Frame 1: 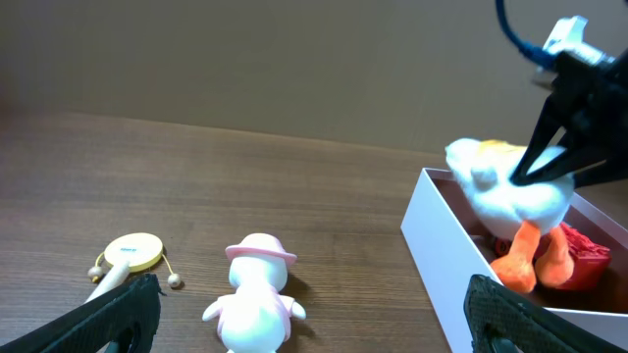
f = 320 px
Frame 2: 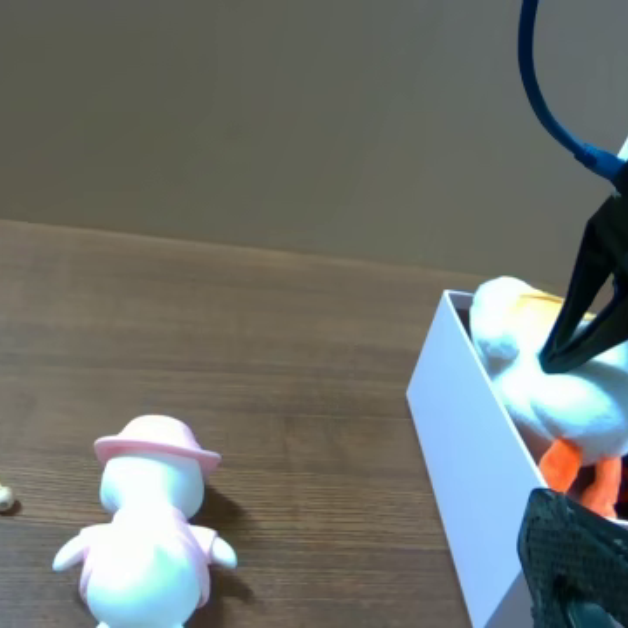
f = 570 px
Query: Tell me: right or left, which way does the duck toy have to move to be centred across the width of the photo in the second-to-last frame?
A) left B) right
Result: A)
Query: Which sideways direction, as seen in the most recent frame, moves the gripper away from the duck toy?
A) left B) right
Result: B)
